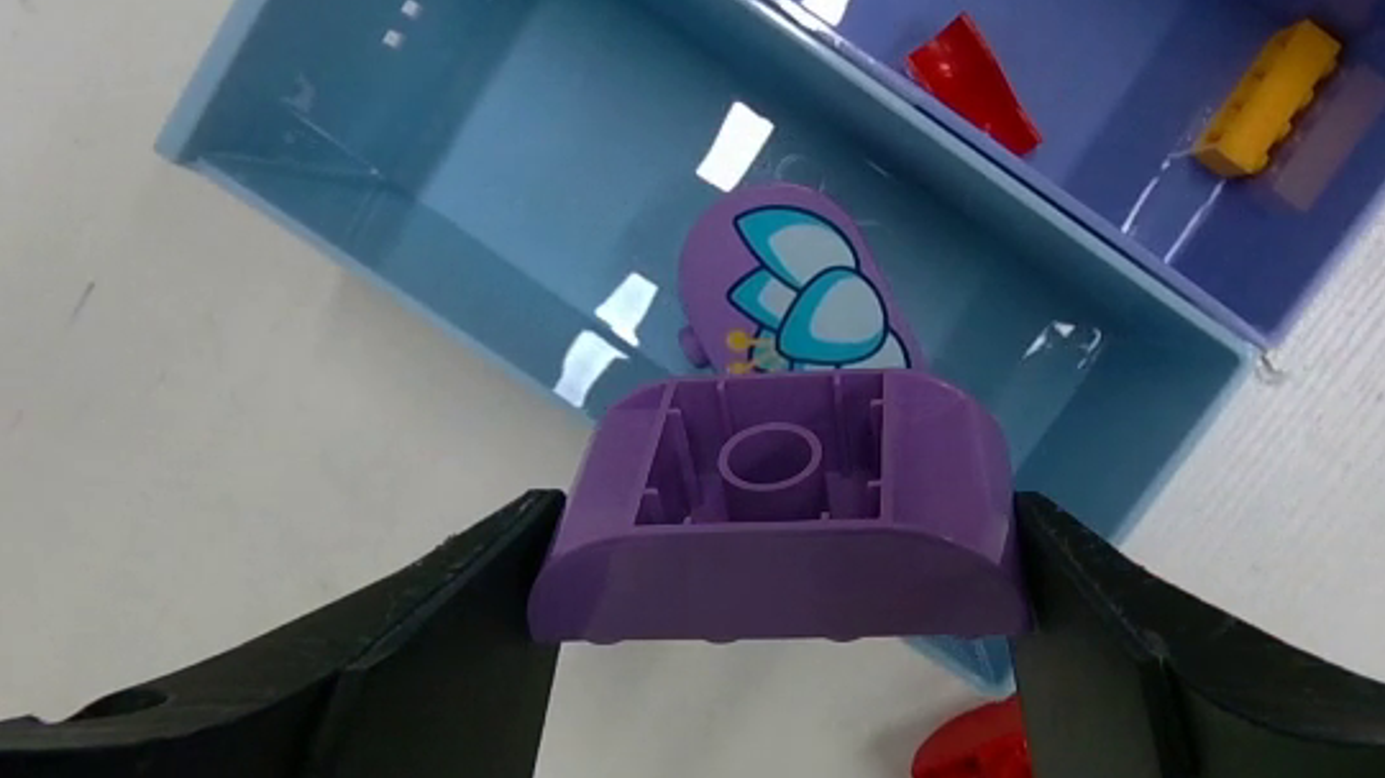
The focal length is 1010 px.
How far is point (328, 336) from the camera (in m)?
0.23
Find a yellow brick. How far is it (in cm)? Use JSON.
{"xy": [1271, 98], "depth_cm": 20.8}
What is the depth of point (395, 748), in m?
0.09
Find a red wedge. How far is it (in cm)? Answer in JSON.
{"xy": [971, 80], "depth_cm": 21.0}
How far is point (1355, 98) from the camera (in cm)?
19.1
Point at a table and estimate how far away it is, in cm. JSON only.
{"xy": [147, 418], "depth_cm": 23.7}
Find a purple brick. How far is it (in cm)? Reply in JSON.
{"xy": [774, 495], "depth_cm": 12.0}
